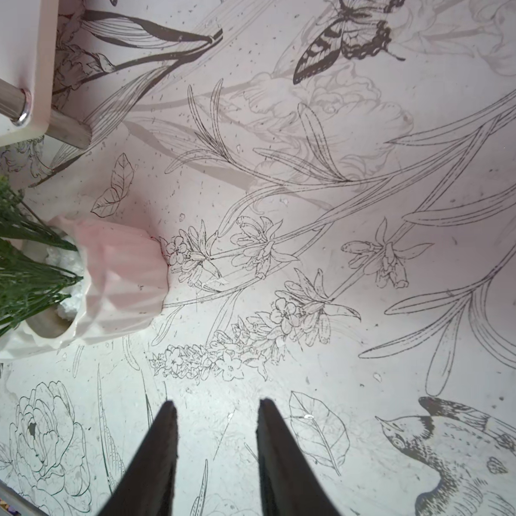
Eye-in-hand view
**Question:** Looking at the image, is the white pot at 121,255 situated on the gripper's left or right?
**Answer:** Left

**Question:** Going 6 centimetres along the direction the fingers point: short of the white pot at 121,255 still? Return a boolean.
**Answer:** True

